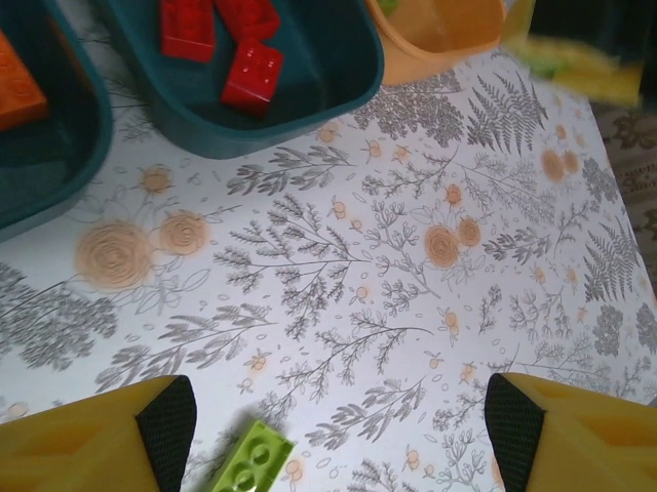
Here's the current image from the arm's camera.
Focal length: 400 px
- Suppose each object is pasted where the other one was. Is the red lego at pixel (249, 89) now to the left or right of the orange lego at pixel (24, 105)? Format: JSON
- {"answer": "left"}
- In a per-half count of items, which half's total, right or left, does the orange lego at pixel (24, 105) add to? Format: JSON
- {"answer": "left"}
- Which is safer from a crop that removes the bottom part of the photo, the long lime green brick at pixel (257, 460) or the orange lego at pixel (24, 105)? Format: JSON
- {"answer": "the orange lego"}
